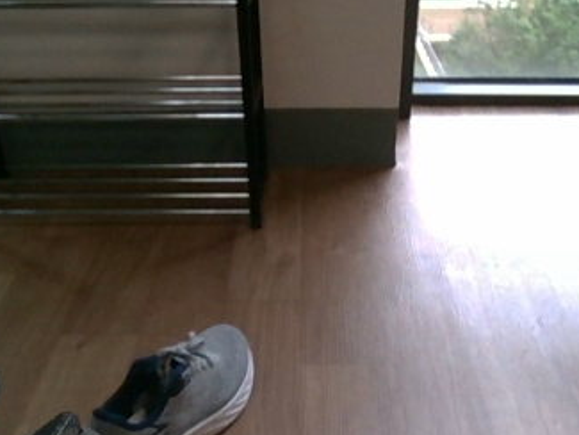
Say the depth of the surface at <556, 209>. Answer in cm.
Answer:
The surface at <556, 209> sits about 123.6 cm away.
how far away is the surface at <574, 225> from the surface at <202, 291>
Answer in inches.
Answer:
I'd say 25.0 in.
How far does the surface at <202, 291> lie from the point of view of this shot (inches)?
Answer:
Its depth is about 39.9 in.
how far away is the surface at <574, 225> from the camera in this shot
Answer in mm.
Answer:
Close to 1180 mm.
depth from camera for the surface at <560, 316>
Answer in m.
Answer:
Around 0.945 m.
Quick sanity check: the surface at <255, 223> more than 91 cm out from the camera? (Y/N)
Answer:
Y
